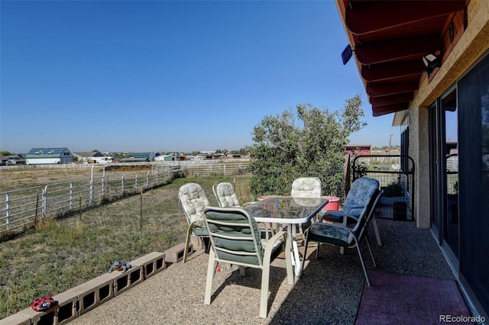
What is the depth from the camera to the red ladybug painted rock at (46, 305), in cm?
191.5
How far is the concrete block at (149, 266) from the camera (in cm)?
297.7
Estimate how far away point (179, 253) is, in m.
3.316
